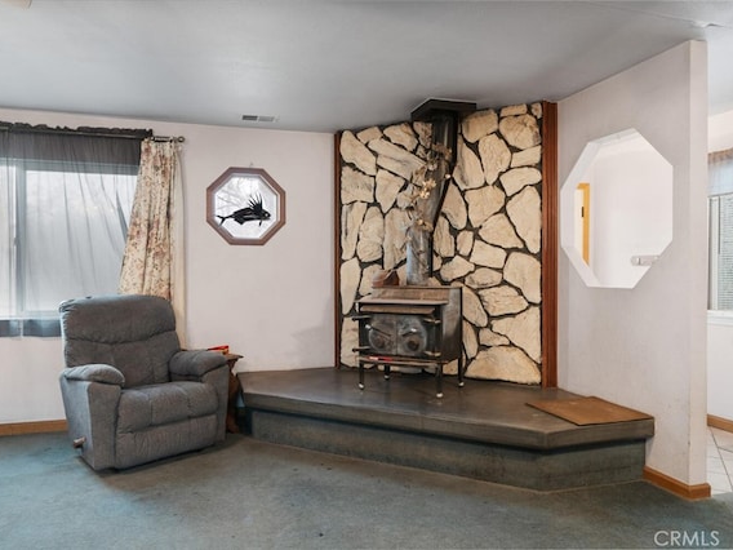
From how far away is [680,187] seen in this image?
2.78 m

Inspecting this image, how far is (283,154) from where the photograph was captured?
4.51 m

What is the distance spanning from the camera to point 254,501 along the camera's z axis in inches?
107

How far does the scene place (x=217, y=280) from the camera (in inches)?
172

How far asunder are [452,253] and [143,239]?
240cm

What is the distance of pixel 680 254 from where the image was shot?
9.14 feet

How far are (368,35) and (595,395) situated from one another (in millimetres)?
2577

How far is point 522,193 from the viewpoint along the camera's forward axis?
3835mm

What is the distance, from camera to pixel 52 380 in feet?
13.0

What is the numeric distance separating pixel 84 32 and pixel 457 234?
108 inches

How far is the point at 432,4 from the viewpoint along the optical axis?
2348 millimetres

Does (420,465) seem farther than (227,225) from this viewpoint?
No

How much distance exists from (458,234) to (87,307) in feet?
8.95

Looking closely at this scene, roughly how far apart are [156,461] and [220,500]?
2.47ft

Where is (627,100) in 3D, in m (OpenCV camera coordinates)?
(1.55, -1.03, 3.14)

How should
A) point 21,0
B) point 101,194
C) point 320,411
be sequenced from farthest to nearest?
1. point 101,194
2. point 320,411
3. point 21,0

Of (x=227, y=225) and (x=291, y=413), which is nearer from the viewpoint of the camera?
(x=291, y=413)

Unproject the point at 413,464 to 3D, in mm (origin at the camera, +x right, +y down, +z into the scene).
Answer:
(282, 1133, 3166)

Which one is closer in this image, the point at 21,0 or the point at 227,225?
the point at 21,0

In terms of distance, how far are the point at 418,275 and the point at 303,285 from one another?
3.83 feet

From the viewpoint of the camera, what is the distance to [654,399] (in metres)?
2.95

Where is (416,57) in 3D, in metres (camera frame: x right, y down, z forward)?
(0.28, -1.21, 2.94)

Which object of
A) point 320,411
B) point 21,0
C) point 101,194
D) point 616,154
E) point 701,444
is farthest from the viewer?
point 616,154
